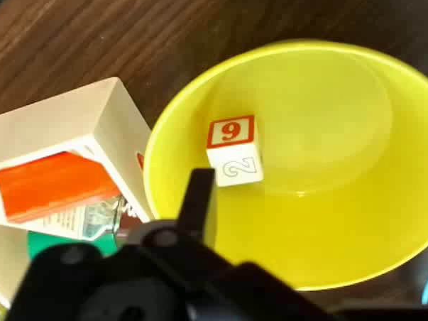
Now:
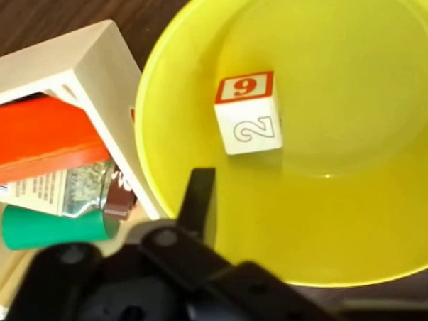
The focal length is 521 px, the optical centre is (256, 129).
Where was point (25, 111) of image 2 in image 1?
[52, 165]
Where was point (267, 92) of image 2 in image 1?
[250, 138]
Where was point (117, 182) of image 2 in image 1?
[127, 212]
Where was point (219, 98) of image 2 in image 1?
[210, 142]
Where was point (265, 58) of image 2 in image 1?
[247, 107]
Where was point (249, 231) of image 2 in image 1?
[237, 247]
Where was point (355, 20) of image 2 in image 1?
[320, 75]
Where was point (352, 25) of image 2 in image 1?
[318, 79]
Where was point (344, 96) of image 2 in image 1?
[314, 133]
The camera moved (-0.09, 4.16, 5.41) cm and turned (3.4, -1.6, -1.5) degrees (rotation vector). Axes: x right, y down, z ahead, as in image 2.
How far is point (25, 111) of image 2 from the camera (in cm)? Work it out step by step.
Same point in image 1: (52, 165)
Lens distortion: small
Without the rotation = (52, 165) rotated by (-3.4, 1.6, 1.5) degrees = (66, 191)
Parallax in y = 191 - 111 = 80 px
Pixels from centre = 191 - 129 = 62 px
Depth = (focal length · move down - pixels from centre · move ahead) / parallax = (521 · 4.16 - 62 · 5.41) / 80 = (2167.36 - 335.42) / 80 = 1831.94 / 80 = 22.9 cm
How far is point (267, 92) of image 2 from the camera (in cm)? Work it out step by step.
Same point in image 1: (250, 138)
Lens distortion: small
Without the rotation = (250, 138) rotated by (-3.4, 1.6, 1.5) degrees = (264, 169)
Parallax in y = 169 - 92 = 77 px
Pixels from centre = 169 - 129 = 40 px
Depth = (focal length · move down - pixels from centre · move ahead) / parallax = (521 · 4.16 - 40 · 5.41) / 77 = (2167.36 - 216.4) / 77 = 1950.96 / 77 = 25.3 cm
